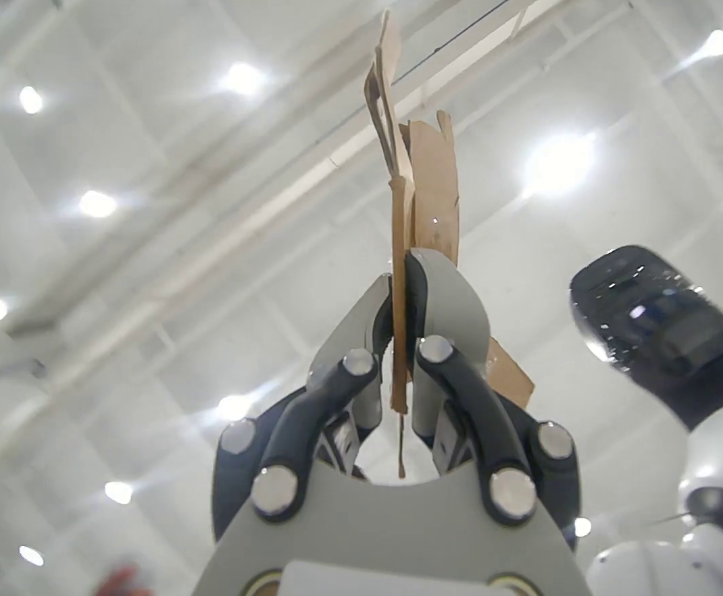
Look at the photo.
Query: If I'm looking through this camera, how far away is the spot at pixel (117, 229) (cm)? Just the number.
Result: 445.5
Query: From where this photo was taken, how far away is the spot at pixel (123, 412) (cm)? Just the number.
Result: 514.9
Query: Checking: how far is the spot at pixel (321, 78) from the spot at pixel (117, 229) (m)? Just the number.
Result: 3.361
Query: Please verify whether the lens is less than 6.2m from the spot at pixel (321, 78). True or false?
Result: True
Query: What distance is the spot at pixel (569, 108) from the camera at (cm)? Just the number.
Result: 375.5
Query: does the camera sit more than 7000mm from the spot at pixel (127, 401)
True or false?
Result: False
